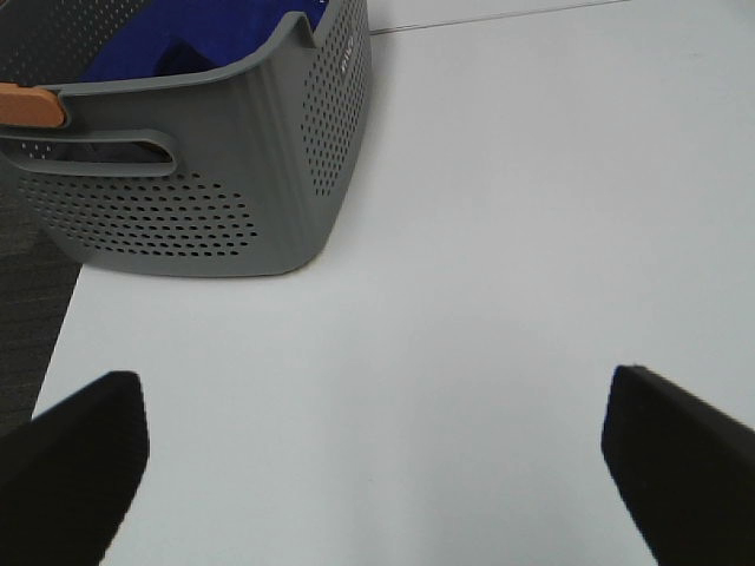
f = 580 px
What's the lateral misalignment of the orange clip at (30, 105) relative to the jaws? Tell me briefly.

For the orange clip at (30, 105): 7.4 inches left.

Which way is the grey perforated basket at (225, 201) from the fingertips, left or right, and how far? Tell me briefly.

Should be 3.8 inches left.

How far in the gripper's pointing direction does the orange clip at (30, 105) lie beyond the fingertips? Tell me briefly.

Close to 9.4 inches.

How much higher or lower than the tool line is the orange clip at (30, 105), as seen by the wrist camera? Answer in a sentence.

Offset is 1.4 inches up.

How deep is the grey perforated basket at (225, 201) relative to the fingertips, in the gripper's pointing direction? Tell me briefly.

Approximately 11.1 inches.

